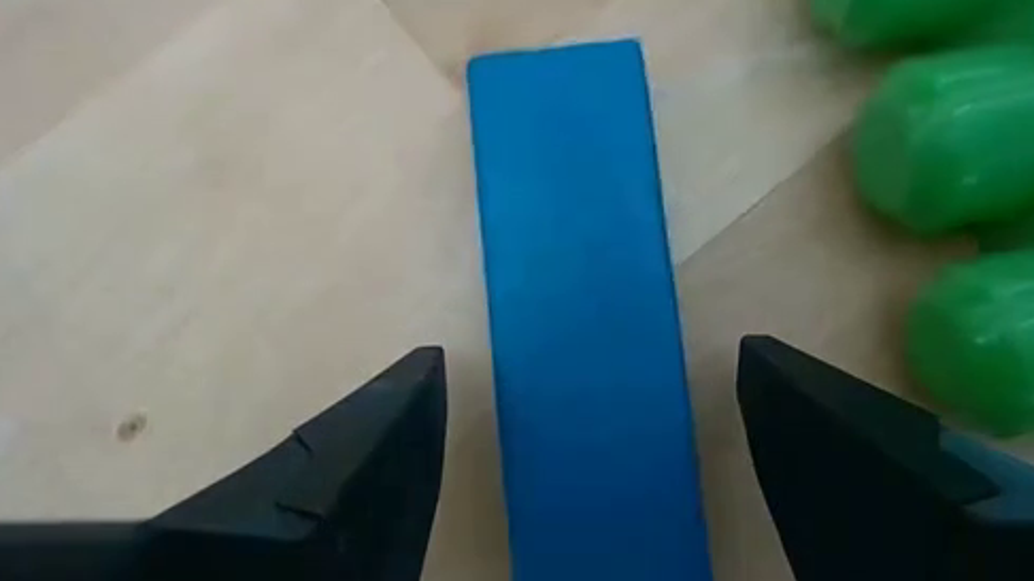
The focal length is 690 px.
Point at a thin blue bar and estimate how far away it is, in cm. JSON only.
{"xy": [584, 301], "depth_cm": 10.6}
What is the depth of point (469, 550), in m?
0.116
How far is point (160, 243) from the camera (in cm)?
12.5
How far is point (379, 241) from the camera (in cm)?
12.4
